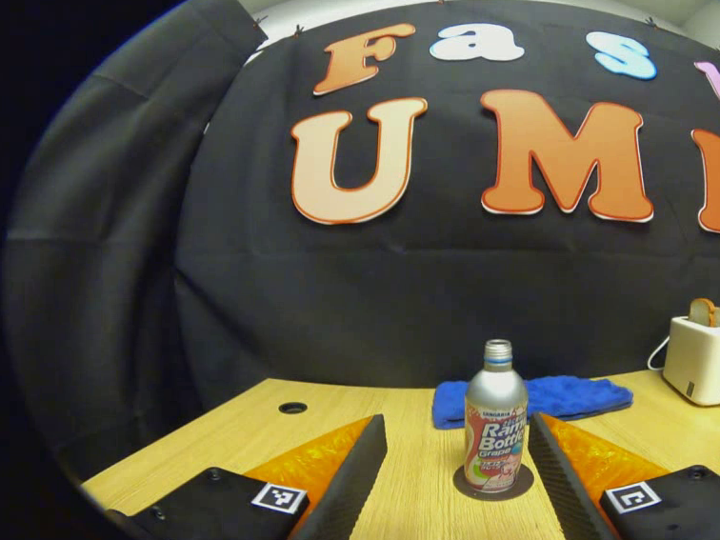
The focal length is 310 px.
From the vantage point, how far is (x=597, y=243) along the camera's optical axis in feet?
1.370

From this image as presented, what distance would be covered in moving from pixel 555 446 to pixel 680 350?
53.5cm

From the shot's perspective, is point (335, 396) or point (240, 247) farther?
point (240, 247)

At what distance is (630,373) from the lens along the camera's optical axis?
0.414 metres

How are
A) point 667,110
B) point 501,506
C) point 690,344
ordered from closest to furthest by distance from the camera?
1. point 501,506
2. point 690,344
3. point 667,110

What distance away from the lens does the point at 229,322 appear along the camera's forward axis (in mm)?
626

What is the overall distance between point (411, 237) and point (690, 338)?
548mm

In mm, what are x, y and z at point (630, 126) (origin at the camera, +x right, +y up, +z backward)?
(511, 367, -372)

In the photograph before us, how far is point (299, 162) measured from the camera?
0.594 meters

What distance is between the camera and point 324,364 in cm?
58.1

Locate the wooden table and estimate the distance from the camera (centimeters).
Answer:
[242,434], 36.3 centimeters

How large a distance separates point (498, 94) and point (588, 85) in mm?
219

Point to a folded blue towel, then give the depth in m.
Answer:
(538,400), 0.345 m

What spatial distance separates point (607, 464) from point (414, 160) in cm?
54.8

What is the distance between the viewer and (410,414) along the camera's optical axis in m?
0.422

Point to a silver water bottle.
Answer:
[495,419]

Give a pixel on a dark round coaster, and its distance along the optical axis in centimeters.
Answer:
[493,490], 20.1 centimeters

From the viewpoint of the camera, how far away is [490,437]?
200 millimetres

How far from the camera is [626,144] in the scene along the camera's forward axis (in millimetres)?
380

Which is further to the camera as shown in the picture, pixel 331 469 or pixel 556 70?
pixel 556 70

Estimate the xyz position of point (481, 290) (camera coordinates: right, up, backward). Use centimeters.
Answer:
(20.6, -3.8, -48.9)
